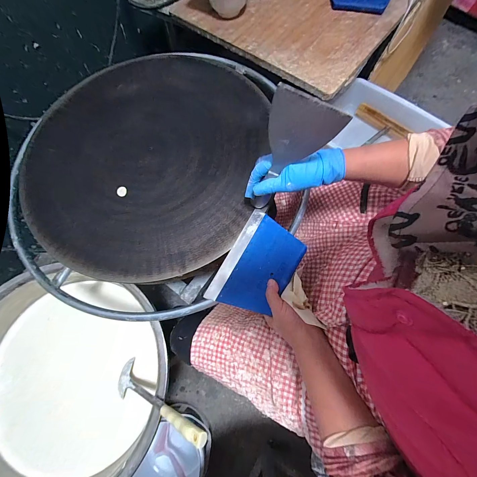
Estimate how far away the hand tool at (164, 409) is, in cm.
50.6
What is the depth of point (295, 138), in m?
0.358
